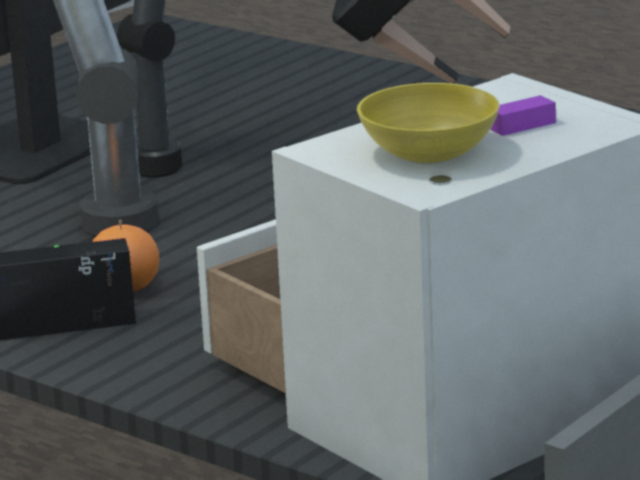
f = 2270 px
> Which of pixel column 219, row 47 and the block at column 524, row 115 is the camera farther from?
Pixel column 219, row 47 is more distant.
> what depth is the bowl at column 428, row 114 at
Roughly 223 centimetres from the viewpoint.
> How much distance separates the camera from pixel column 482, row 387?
I'd say 217 centimetres.
